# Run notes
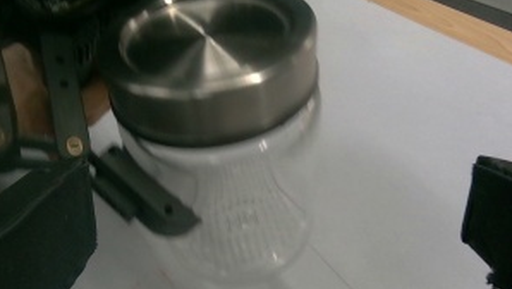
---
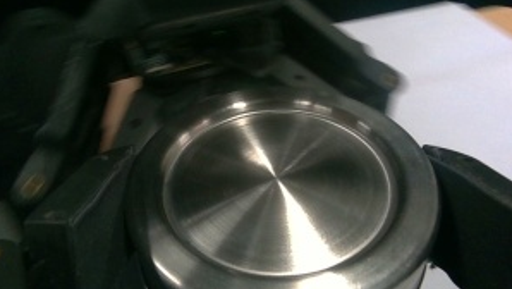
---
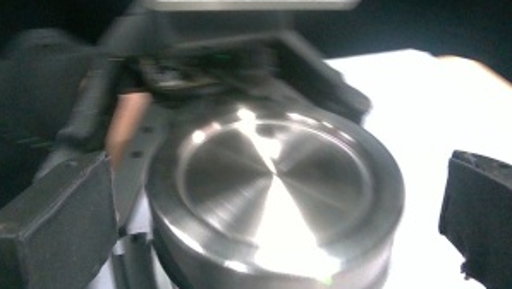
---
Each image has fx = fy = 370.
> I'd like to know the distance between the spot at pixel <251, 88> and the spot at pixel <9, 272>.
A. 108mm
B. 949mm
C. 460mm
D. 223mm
A. 108mm
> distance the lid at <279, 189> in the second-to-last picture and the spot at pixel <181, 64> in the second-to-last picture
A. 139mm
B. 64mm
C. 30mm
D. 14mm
B. 64mm
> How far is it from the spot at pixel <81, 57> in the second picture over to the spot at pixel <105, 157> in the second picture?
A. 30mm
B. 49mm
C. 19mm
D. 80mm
B. 49mm
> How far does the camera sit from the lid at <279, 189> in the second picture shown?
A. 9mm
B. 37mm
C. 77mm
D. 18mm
C. 77mm
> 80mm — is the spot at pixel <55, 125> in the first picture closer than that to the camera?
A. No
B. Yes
A. No
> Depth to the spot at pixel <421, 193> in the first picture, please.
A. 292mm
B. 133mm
A. 292mm
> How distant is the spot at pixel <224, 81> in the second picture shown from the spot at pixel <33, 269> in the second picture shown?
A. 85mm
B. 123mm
A. 85mm
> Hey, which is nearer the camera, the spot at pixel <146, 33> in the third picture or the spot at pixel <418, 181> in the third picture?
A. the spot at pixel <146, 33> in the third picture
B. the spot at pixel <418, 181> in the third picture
A. the spot at pixel <146, 33> in the third picture
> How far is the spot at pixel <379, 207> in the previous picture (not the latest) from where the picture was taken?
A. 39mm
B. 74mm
B. 74mm
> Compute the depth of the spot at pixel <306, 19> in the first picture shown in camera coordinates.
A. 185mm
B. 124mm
B. 124mm
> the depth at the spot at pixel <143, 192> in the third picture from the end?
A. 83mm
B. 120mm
B. 120mm
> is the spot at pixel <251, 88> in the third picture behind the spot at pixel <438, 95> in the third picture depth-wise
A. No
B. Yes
A. No
